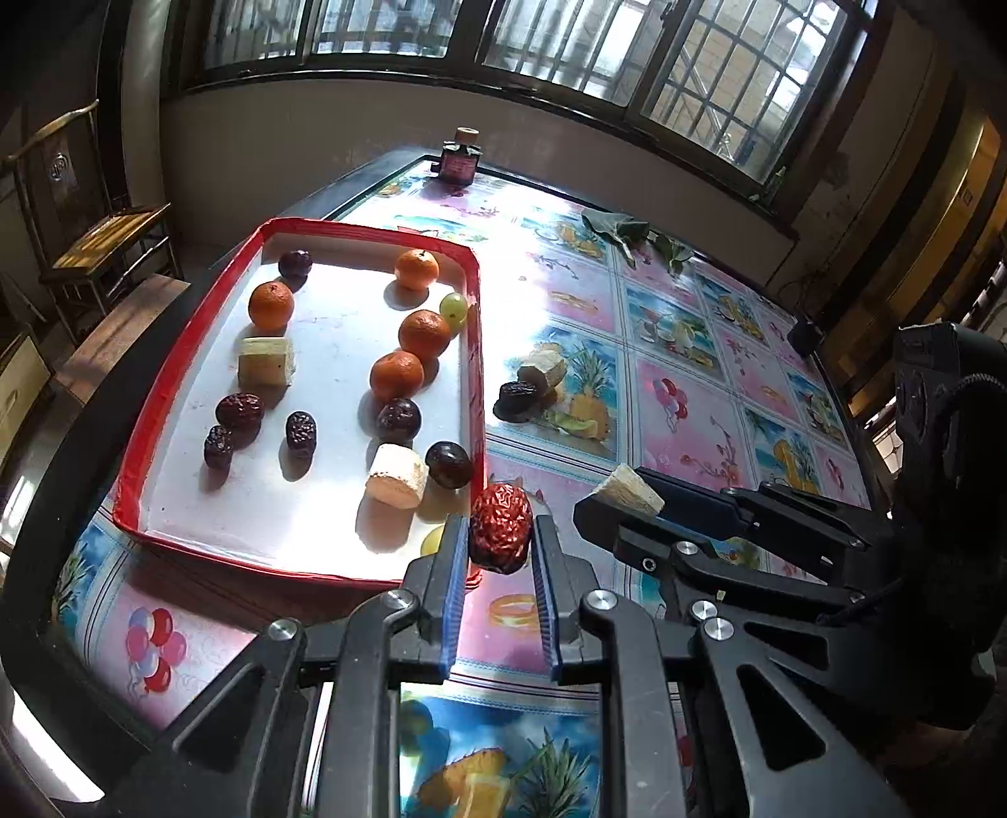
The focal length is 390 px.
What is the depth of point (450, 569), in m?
0.093
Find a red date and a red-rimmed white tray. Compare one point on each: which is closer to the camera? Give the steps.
Red date: pixel (501, 512), depth: about 11.9 cm
Red-rimmed white tray: pixel (270, 518), depth: about 17.9 cm
Comparison: 11.9 < 17.9
Closer to the camera: red date
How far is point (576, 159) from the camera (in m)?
1.051
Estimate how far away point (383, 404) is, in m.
0.241
